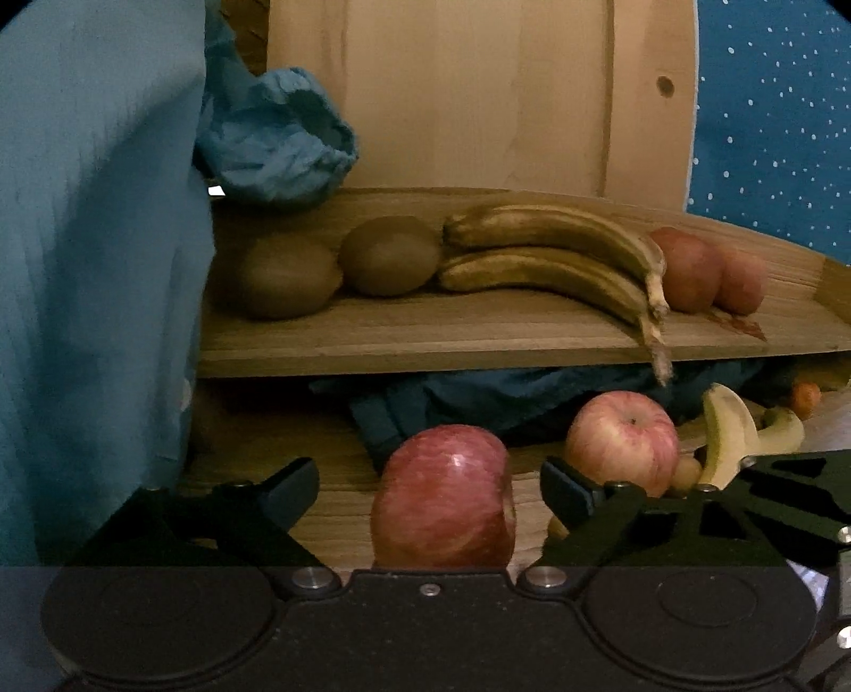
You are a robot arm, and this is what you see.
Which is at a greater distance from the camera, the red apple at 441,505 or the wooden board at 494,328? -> the wooden board
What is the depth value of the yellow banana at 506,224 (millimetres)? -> roughly 233 millimetres
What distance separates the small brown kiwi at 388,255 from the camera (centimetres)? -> roughly 22.5 centimetres
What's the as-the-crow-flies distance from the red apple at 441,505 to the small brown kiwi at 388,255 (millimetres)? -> roughly 151 millimetres
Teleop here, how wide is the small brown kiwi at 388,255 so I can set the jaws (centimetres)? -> roughly 6.1 centimetres
